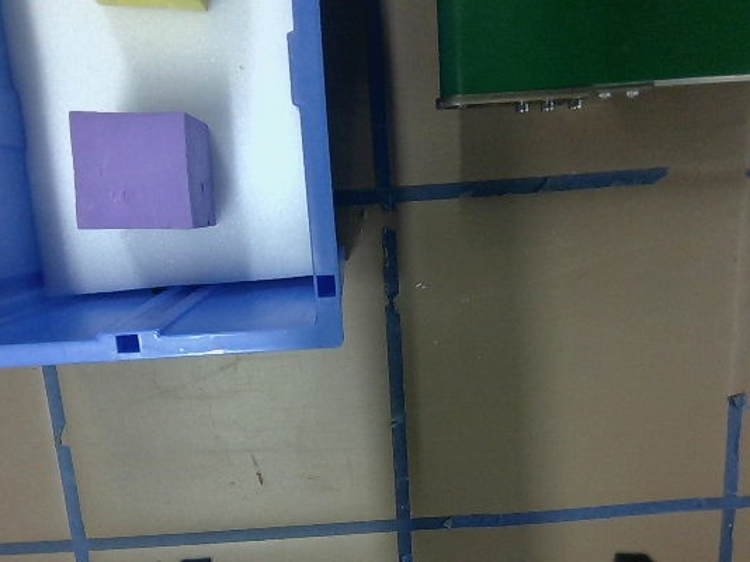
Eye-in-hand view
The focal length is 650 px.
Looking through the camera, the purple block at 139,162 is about 33.2 centimetres away.
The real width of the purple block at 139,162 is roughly 7.2 centimetres.
